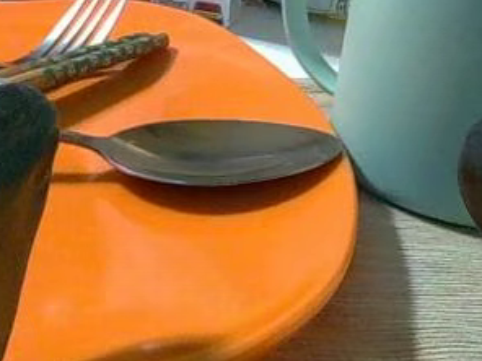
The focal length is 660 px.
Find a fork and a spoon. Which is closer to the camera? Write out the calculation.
Fork: at (88, 20), depth ≈ 26.3 cm
Spoon: at (197, 153), depth ≈ 17.4 cm
Depths: 17.4 < 26.3
Closer to the camera: spoon
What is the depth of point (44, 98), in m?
0.10
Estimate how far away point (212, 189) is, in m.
0.17
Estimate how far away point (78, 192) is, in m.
0.16
